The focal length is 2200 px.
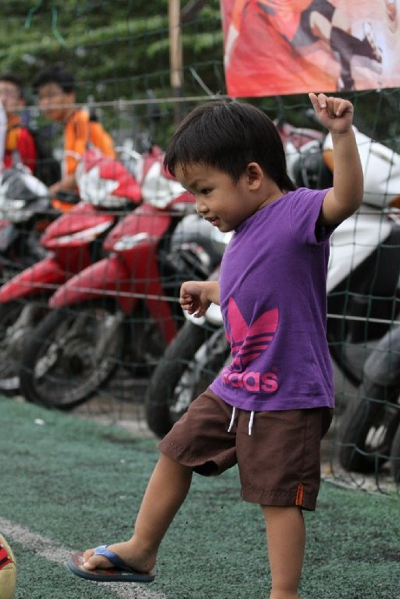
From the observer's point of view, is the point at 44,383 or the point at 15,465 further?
the point at 44,383

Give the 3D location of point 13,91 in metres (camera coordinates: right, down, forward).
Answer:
(-1.38, -1.54, 16.28)

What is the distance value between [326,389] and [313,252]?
0.33m

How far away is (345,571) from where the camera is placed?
21.1 ft

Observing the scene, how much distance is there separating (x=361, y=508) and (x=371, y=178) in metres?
1.69

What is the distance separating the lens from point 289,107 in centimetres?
932

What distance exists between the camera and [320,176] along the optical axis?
966cm

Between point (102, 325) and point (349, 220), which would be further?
point (102, 325)

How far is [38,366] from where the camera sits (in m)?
12.2

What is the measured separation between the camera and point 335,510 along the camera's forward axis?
7858mm

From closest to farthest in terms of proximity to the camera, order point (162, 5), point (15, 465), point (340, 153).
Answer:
point (340, 153) < point (15, 465) < point (162, 5)

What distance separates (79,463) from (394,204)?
68.2 inches

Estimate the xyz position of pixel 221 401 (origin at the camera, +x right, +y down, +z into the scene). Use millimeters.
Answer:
(52, 253, 5449)

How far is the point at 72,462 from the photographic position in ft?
30.8

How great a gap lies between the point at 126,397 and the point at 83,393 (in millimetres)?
686

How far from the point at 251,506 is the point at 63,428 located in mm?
3178

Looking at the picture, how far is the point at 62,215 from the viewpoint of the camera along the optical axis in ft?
41.3

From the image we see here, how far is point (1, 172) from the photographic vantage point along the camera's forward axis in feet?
45.5

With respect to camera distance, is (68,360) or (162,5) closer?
(68,360)

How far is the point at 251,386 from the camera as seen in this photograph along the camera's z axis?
17.2ft

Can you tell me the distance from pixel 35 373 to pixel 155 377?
6.52 ft

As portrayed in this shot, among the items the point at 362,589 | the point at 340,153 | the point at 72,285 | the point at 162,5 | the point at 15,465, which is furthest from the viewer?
the point at 162,5

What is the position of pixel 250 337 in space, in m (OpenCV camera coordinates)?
(0.12, 0.09, 5.27)
